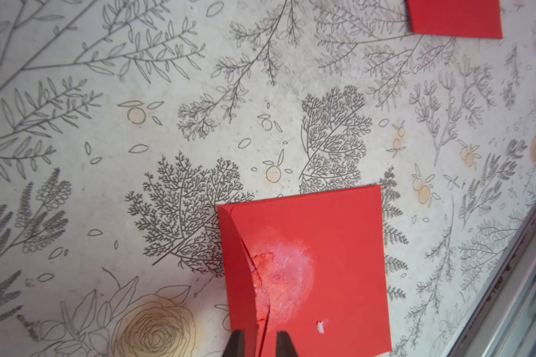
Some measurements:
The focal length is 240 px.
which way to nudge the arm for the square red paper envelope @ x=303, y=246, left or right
Right
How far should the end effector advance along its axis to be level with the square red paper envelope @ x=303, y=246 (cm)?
About 5.3 centimetres
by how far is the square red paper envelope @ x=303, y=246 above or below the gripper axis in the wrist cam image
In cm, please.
0.3 centimetres up
